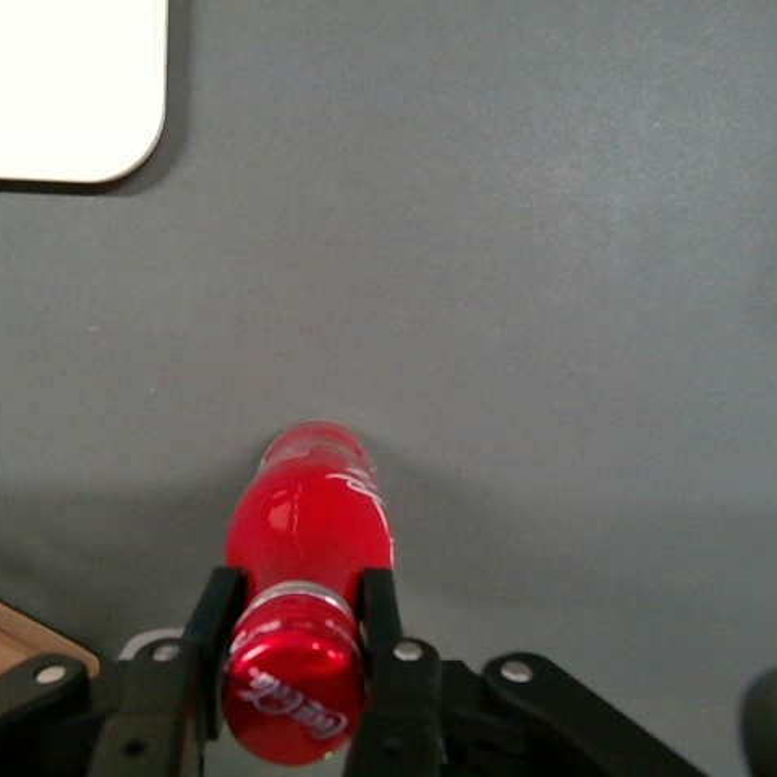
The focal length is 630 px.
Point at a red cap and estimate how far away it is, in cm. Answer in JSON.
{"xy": [295, 683], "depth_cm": 11.3}
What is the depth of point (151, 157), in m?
0.285
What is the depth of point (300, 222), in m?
0.288
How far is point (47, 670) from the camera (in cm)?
10.4
